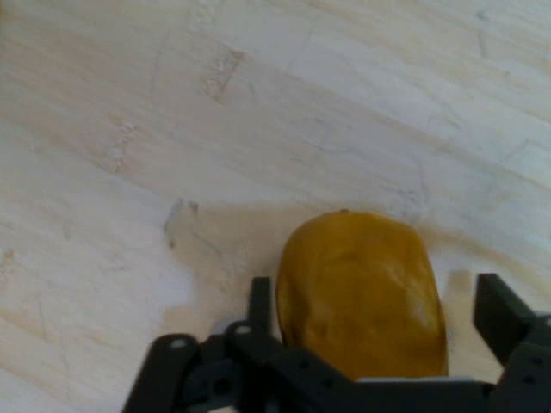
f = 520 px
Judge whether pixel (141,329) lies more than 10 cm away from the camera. yes
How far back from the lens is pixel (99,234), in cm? 23.1 cm
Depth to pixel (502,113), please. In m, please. 0.213 m
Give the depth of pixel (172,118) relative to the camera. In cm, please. 23.1 cm
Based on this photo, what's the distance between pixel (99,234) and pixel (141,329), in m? 0.046 m
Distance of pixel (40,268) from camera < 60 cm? yes
